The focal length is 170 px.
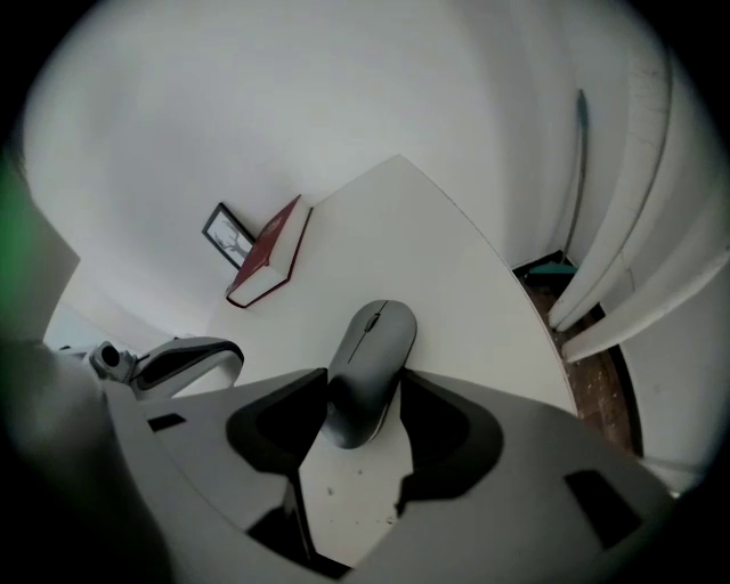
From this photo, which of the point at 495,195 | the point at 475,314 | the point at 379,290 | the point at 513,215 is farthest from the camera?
the point at 513,215

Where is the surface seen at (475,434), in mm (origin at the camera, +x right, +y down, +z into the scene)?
(32, 43, 37)

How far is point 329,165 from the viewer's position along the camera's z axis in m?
0.365

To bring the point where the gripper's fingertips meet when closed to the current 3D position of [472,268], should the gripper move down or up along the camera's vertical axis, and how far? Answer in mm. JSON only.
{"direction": "up", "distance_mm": 69}

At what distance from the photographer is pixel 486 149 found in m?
0.327

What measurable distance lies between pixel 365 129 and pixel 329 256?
316 mm

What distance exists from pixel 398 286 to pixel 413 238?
0.060m

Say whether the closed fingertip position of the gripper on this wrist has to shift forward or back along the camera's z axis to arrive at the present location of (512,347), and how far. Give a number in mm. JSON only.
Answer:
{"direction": "back", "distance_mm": 19}

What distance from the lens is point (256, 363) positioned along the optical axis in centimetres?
22.2

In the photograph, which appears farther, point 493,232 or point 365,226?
point 493,232

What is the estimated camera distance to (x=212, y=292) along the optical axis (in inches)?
26.45

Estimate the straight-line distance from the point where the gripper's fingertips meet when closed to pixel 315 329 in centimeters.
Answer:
9.8

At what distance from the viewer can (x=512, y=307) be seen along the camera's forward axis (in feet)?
0.321

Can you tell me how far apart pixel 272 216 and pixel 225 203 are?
0.496ft

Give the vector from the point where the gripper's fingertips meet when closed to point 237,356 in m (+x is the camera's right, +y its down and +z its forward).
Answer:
(-0.099, 0.004, 0.009)

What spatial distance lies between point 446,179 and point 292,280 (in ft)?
1.523

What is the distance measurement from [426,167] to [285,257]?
0.402m

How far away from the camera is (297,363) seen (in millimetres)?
178

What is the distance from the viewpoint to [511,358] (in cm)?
8.4

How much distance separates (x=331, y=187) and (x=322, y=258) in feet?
0.861

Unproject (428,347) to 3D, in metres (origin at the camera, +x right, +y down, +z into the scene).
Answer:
(0.044, 0.044, 0.117)

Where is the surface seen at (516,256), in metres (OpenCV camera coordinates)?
(0.684, -0.145, 0.637)

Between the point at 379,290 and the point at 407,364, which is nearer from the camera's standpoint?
the point at 407,364

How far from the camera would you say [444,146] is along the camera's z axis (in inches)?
13.13

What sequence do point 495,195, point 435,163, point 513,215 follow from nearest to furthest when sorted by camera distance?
point 435,163
point 495,195
point 513,215

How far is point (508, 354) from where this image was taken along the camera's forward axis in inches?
3.42
